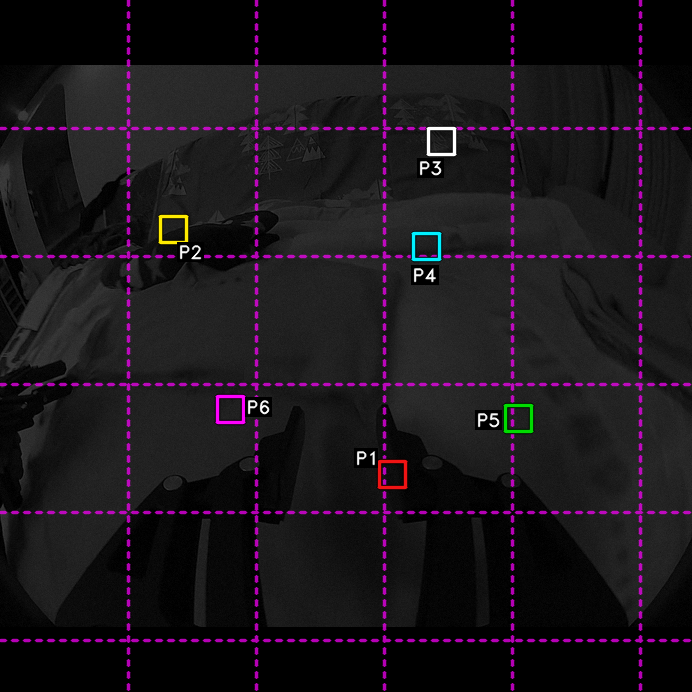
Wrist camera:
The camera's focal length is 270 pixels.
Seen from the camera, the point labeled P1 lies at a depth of 7.5 centimetres.
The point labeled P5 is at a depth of 11.9 centimetres.
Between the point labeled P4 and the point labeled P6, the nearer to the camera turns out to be the point labeled P6.
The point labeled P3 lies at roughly 68.7 centimetres from the camera.
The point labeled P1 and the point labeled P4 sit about 38.7 centimetres from each other.
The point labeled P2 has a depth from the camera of 81.9 centimetres.
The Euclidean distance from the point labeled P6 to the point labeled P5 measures 17.3 centimetres.
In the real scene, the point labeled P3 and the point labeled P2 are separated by 107.3 centimetres, point to point.
